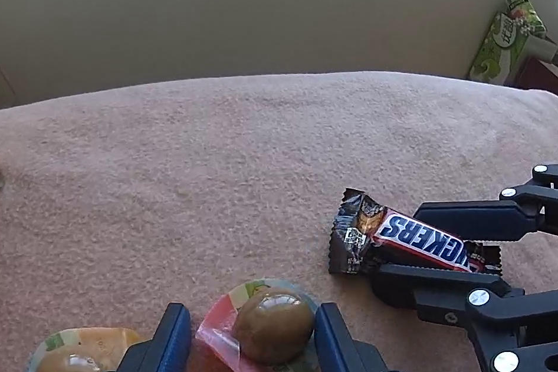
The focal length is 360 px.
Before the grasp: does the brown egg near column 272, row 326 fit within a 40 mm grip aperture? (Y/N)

Y

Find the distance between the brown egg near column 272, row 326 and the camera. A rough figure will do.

4 in

